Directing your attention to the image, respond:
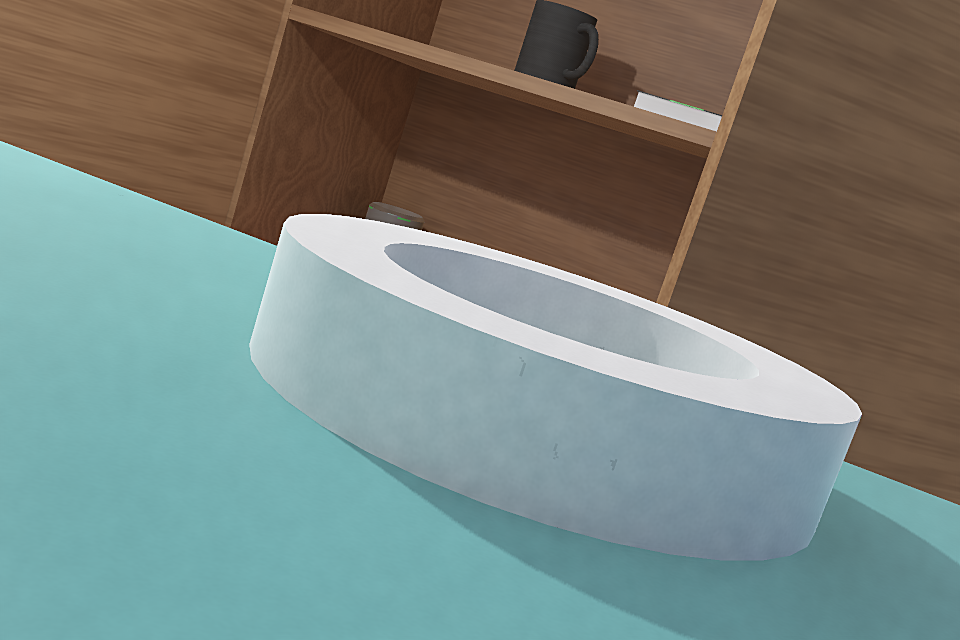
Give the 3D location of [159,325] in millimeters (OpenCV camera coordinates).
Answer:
(-58, 1, 192)

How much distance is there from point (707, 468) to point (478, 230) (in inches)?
49.23

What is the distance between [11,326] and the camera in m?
0.166

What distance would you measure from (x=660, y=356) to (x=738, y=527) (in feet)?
0.252

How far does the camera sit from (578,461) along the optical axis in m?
0.153

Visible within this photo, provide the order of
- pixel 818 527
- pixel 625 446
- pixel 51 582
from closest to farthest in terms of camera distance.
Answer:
pixel 51 582
pixel 625 446
pixel 818 527

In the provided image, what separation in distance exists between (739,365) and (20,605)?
154 mm

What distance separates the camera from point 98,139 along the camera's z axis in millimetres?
1040

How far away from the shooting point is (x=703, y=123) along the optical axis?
1017 mm

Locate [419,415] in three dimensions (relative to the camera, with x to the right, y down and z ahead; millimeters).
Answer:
(-9, 14, 157)

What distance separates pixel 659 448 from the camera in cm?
15.4

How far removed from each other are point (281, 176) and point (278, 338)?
107.6 cm

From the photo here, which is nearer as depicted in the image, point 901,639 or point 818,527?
point 901,639

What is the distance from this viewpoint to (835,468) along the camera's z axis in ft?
0.594

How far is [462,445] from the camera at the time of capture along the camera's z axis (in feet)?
0.509

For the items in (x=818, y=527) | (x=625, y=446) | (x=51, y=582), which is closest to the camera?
(x=51, y=582)

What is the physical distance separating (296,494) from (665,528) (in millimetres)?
56

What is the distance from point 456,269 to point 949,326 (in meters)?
0.613

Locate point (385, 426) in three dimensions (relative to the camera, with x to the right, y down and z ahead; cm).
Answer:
(-1.4, 1.6, 16.0)

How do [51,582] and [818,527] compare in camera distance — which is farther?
[818,527]

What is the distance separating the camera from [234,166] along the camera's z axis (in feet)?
3.792

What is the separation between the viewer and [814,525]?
18.4cm
